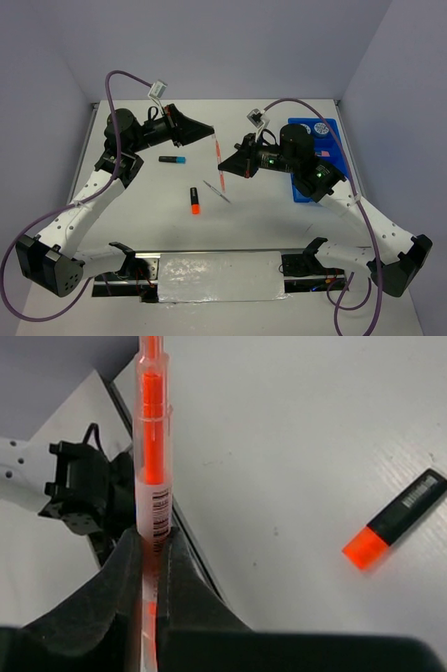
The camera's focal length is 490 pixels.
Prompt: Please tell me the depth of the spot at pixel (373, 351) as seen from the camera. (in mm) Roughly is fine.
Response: About 511 millimetres.

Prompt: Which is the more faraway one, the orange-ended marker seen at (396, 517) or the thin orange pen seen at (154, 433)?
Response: The orange-ended marker.

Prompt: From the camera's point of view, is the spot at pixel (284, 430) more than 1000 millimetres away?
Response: No.

